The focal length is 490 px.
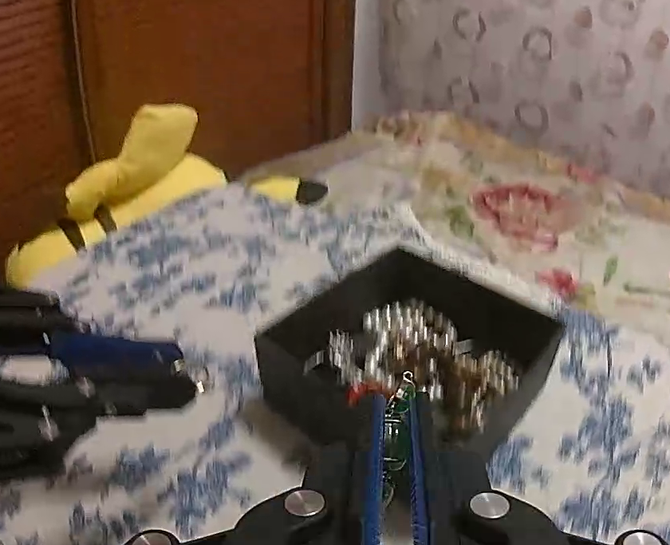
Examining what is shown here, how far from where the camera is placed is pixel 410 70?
2.17m

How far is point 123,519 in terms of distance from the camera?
0.23 meters

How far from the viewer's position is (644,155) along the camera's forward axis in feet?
5.57

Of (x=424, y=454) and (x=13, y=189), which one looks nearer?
(x=424, y=454)

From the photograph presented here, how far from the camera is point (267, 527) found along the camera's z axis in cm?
7.4

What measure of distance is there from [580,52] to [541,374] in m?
1.91

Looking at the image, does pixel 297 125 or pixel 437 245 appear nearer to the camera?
pixel 437 245

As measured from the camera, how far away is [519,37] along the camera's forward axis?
1.79 metres

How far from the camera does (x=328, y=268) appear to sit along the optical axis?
41.0cm

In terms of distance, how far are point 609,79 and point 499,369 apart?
188.0 centimetres

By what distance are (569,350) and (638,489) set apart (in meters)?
0.12

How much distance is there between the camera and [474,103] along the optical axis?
2.06 metres

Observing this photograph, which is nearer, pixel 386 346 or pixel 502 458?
pixel 502 458

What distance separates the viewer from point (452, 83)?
81.73 inches

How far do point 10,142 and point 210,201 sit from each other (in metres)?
0.55

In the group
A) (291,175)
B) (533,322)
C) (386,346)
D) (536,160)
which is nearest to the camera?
(533,322)

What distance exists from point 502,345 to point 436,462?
0.724ft

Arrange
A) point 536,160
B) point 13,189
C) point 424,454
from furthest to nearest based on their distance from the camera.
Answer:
point 536,160, point 13,189, point 424,454

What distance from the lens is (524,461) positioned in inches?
9.78

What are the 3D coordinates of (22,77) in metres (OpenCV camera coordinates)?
(-0.580, -0.351, 0.713)

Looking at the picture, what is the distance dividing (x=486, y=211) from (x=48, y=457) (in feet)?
3.48

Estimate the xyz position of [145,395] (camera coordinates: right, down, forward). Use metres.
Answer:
(-0.075, 0.047, 0.178)

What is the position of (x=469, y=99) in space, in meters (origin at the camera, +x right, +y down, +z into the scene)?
(0.591, -0.789, 2.069)
